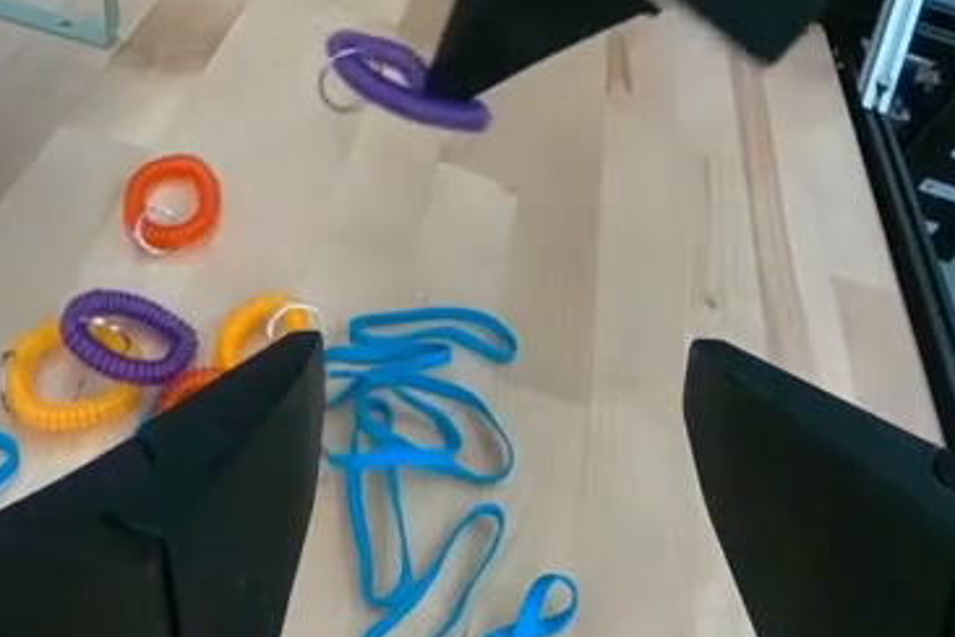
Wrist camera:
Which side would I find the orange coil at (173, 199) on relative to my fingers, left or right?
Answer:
left
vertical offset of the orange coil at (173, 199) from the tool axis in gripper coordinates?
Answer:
down 2.5 inches
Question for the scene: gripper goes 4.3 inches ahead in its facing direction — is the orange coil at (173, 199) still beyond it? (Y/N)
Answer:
Y
